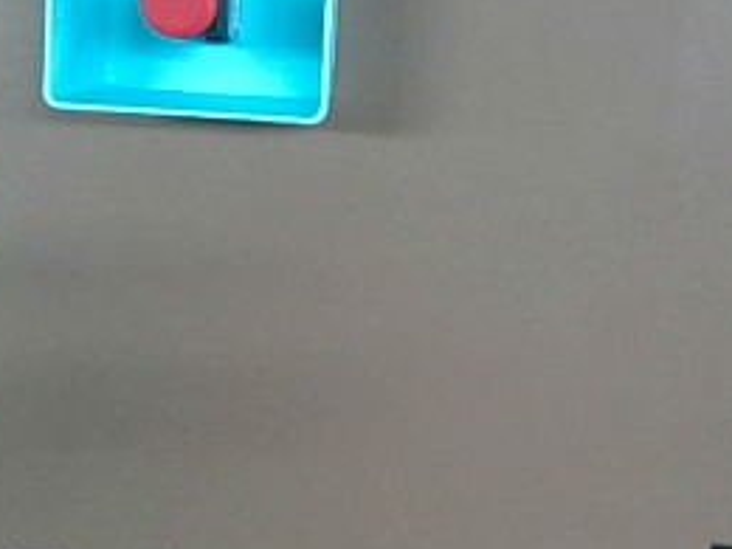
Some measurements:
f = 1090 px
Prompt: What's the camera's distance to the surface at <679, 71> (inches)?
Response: 23.2 inches

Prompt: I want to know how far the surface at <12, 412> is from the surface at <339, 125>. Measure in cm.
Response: 25.4 centimetres

